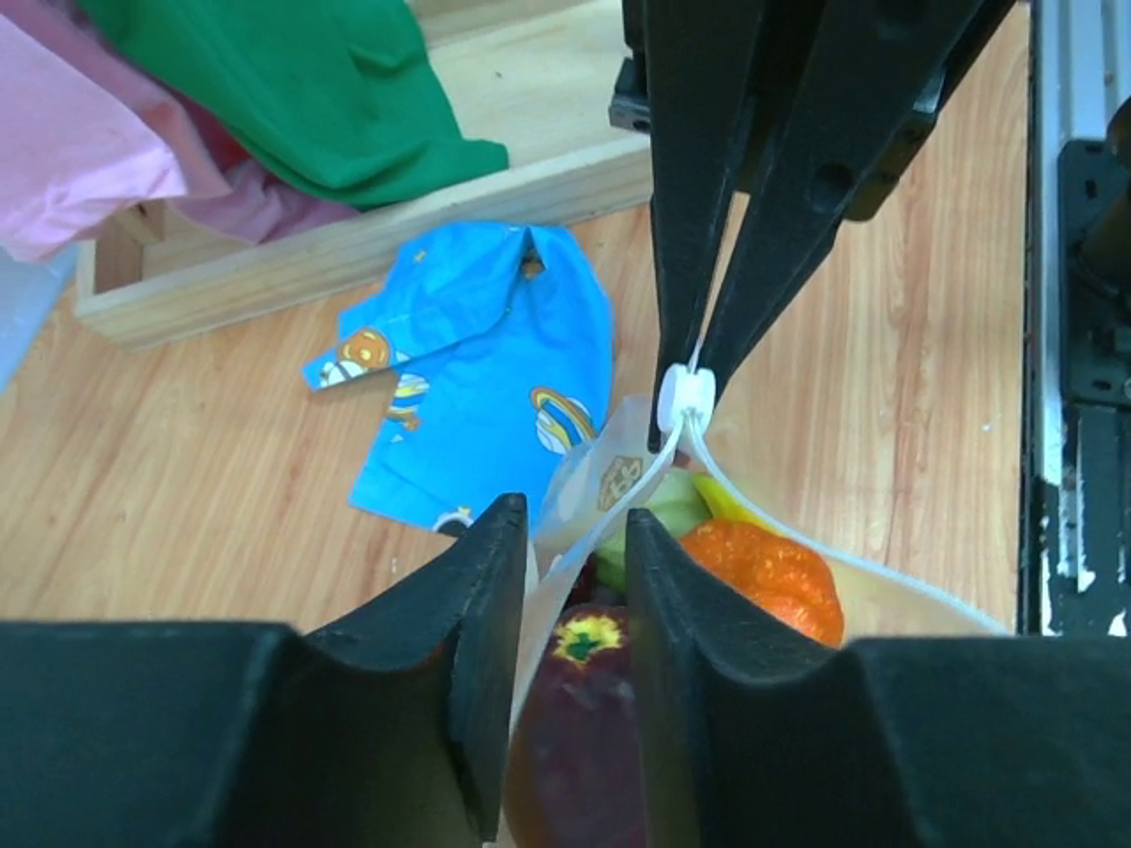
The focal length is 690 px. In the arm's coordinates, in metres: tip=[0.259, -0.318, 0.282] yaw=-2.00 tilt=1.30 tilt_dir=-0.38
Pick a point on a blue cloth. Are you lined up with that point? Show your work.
Blue cloth: at (497, 340)
Where the gripper would land if lowered straight down: (657, 657)
Offset right in the image ≈ -0.099 m
Offset up in the image ≈ 0.200 m
Image right, in the arm's axes = (cos(yaw), sin(yaw)) = (cos(-2.00), sin(-2.00)) = (-0.416, -0.909)
Image up, in the arm's axes = (-sin(yaw), cos(yaw)) = (0.909, -0.416)
Move = offset right × image right + offset up × image up = -0.099 × (-0.416, -0.909) + 0.200 × (0.909, -0.416) = (0.223, 0.007) m
Target = tip + move = (0.259, -0.318) + (0.223, 0.007) = (0.482, -0.311) m
Length of the move = √(0.223² + 0.007²) = 0.223 m
Lined up (within 0.02 m)? 0.223 ≥ 0.02, so no
